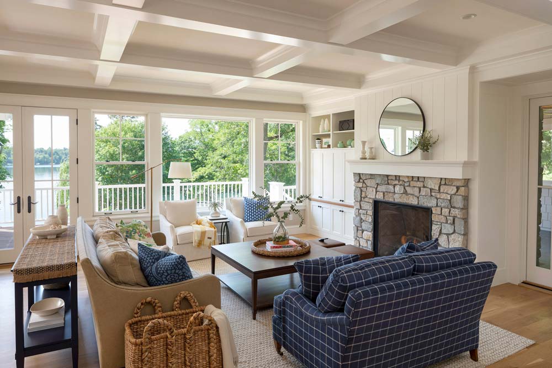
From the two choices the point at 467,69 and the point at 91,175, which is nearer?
the point at 467,69

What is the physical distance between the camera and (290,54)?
3936 millimetres

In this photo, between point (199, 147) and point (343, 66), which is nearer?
point (343, 66)

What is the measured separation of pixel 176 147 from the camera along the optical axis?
10742 mm

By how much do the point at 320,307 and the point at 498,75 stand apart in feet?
10.5

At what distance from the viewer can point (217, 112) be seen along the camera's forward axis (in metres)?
6.43

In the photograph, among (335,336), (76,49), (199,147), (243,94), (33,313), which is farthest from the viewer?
(199,147)

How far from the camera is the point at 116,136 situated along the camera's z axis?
20.1 feet

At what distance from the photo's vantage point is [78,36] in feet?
12.0

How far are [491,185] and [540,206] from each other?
591mm

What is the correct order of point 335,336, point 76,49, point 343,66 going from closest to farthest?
point 335,336
point 76,49
point 343,66

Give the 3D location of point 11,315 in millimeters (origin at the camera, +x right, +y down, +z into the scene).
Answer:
(-2467, 1227, 3629)

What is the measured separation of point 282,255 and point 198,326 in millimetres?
1601

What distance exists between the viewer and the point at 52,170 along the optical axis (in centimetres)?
540

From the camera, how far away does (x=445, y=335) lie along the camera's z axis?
263 cm

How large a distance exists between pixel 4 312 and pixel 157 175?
281 cm

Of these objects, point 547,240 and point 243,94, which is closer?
point 547,240

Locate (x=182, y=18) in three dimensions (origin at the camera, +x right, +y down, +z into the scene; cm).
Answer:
(-66, -116, 273)

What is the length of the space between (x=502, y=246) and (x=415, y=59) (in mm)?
2412

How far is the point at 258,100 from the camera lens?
21.7 feet

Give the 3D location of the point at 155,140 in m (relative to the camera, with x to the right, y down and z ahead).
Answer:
(-1.87, -0.68, 6.04)

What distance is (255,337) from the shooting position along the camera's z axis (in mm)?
3191

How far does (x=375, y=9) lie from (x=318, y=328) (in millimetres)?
2224
